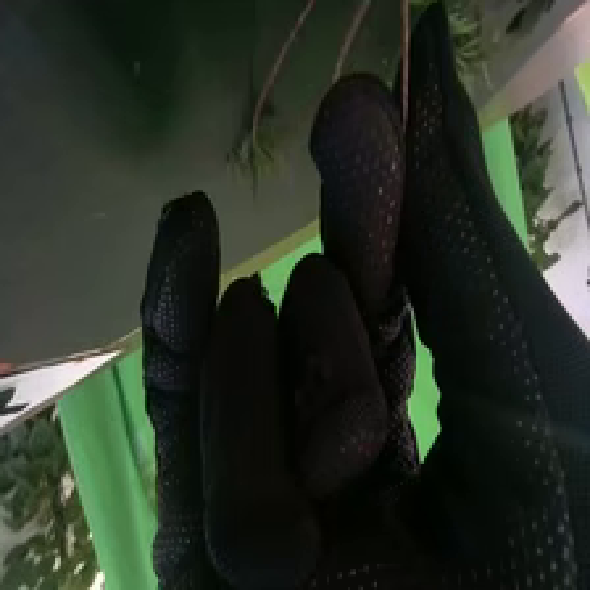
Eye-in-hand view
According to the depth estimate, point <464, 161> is 0.2 ft from the camera.
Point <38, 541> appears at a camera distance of 7.9 ft.
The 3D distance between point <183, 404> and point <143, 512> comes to 4.6 ft.
